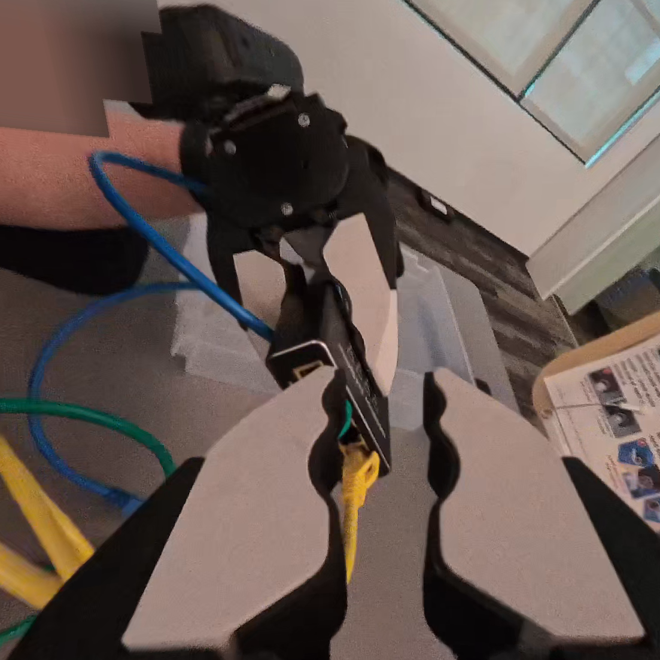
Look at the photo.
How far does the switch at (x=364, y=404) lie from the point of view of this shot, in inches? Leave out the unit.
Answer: 8.8
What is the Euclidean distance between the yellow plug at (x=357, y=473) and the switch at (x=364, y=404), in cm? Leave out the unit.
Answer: 3.2
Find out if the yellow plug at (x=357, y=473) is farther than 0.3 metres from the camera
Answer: no
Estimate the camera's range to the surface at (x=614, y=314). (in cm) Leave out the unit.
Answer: 355.9
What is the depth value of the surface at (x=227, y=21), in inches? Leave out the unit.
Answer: 7.4
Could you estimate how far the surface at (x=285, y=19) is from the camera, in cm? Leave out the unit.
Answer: 265.6
